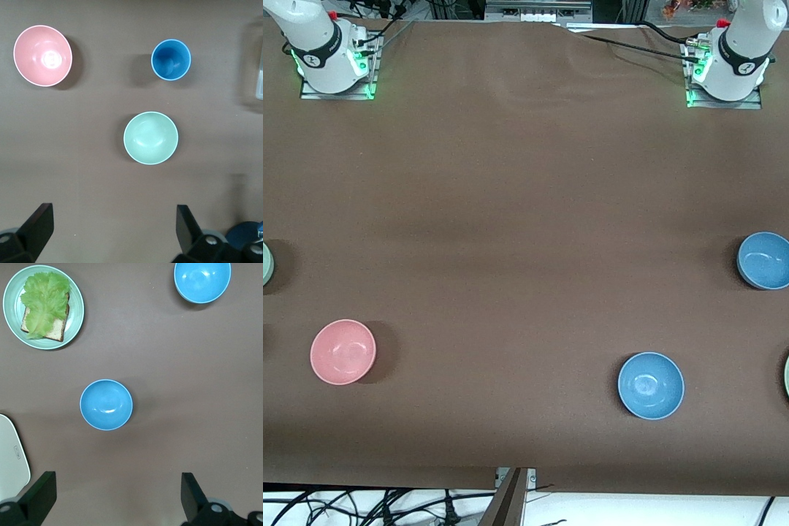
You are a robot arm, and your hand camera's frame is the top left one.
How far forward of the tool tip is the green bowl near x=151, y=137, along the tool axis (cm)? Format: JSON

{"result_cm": 41.2}

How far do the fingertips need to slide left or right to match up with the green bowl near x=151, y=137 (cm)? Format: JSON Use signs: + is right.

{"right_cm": 7.1}

